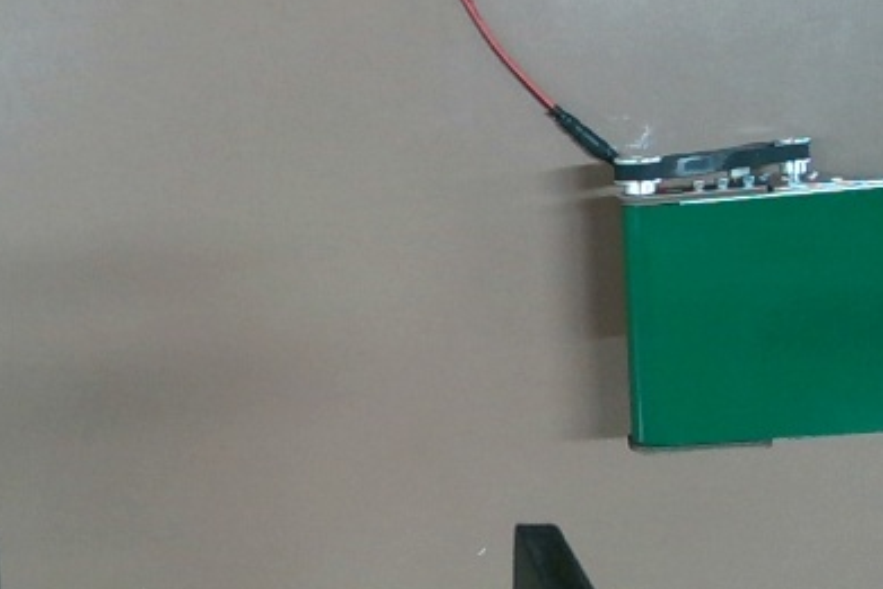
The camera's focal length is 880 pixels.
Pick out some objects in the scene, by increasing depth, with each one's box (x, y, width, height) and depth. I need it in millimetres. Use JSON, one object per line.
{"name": "small circuit board", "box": [614, 138, 197, 58], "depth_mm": 528}
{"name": "black cable connector", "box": [549, 106, 70, 56], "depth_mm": 566}

